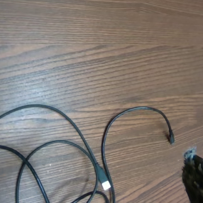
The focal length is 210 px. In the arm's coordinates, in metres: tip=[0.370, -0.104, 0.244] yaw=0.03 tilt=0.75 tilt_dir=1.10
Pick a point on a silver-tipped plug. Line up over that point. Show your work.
Silver-tipped plug: pixel (104, 184)
Where the gripper would land: (20, 138)
Offset right in the picture ≈ 0.149 m
Offset up in the picture ≈ -0.083 m
Picture right, in the arm's axes = (cos(yaw), sin(yaw)) = (cos(0.03), sin(0.03)) = (1.000, 0.030)
Picture up, in the arm's axes = (-sin(yaw), cos(yaw)) = (-0.030, 1.000)
Move = offset right × picture right + offset up × picture up = 0.149 × (1.000, 0.030) + (-0.083) × (-0.030, 1.000) = (0.151, -0.079) m
Goal = tip + move = (0.370, -0.104) + (0.151, -0.079) = (0.521, -0.183) m
Length of the move = √(0.151² + (-0.079)²) = 0.170 m
Lined up already (within 0.02 m)? 0.170 ≥ 0.02, so no
